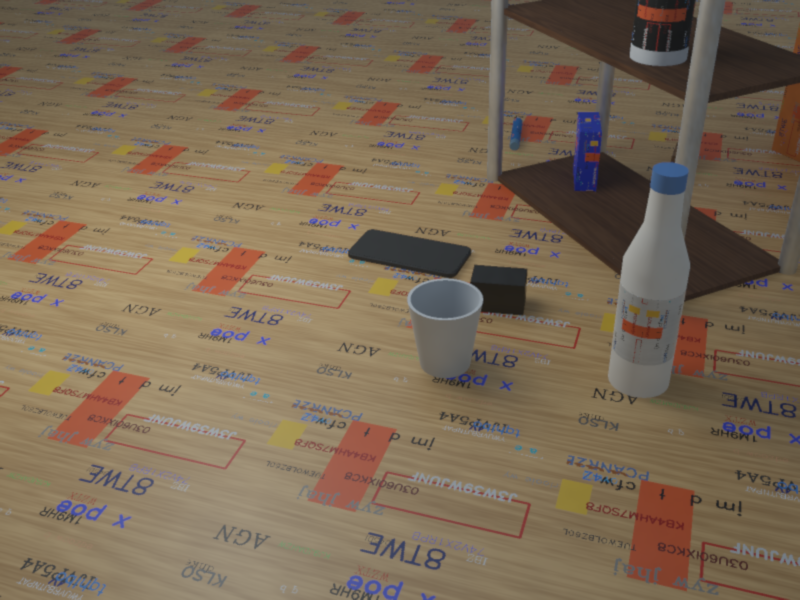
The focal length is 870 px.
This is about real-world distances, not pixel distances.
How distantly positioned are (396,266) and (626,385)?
13.32 inches

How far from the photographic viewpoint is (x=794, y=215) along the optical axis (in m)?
0.998

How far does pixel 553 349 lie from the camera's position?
3.038ft

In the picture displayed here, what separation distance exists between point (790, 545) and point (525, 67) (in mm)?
1185

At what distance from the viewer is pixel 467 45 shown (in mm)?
1815

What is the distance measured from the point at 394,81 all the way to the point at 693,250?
766mm

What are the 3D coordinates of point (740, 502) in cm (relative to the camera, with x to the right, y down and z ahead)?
(28.9, 17.2, 73.8)

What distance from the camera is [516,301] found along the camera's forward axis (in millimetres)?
971

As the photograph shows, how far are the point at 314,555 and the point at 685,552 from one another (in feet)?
0.977

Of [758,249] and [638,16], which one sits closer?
[638,16]

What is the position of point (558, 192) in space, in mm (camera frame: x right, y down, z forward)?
(222, -151, 1218)

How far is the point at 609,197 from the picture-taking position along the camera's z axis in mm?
1200

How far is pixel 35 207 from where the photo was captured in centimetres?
124.4

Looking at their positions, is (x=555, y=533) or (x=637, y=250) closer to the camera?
(x=555, y=533)

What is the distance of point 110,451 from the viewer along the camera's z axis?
32.04 inches

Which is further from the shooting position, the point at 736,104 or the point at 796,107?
the point at 736,104

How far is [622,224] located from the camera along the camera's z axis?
3.724 feet
